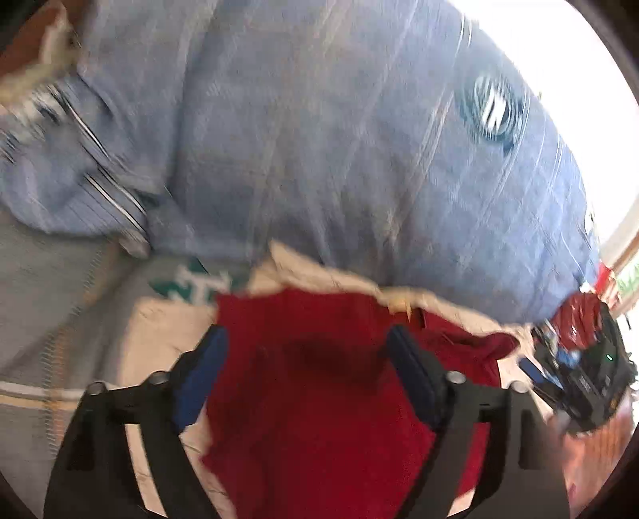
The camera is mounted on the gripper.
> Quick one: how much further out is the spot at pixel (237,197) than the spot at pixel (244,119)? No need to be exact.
Looks like 4 cm.
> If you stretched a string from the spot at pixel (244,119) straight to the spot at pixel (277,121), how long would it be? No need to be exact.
Close to 3 cm.
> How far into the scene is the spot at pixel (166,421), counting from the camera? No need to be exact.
The spot at pixel (166,421) sits about 5 cm away.
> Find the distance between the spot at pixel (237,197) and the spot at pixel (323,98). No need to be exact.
14 cm or so.
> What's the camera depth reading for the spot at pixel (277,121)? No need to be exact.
Approximately 21 cm.
